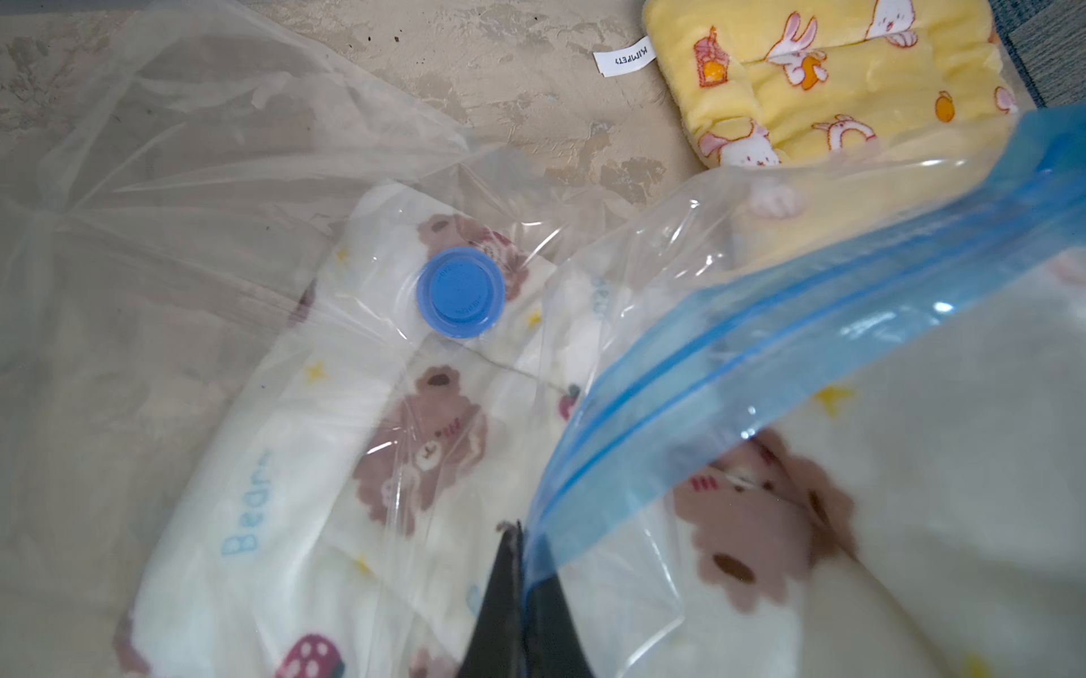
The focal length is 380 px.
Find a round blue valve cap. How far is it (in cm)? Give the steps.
Position in the image: (461, 283)
Edge pixels: (429, 324), (493, 261)
Size in pixels = sqrt((493 - 429)^2 + (324 - 261)^2) = 90 px
Physical size: about 5.4 cm
Distance from the camera = focal length * physical size / size in pixels = 380 * 5.4 / 90 = 22.8 cm
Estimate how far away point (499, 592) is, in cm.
7.2
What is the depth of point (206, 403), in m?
0.23
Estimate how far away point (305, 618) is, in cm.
18.5
